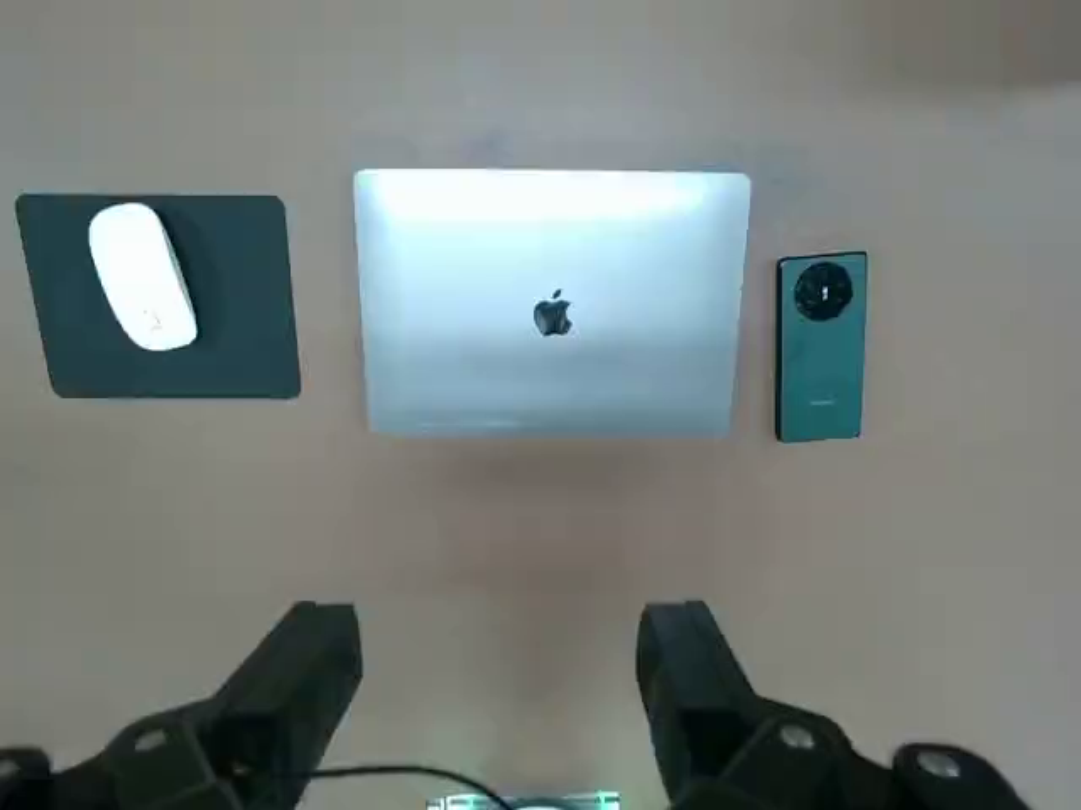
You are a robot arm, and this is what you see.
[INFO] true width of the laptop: 8.4 in.
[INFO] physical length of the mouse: 4.4 in.
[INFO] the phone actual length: 6.2 in.
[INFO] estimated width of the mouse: 2.4 in.
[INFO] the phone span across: 3.0 in.
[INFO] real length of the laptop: 12.1 in.
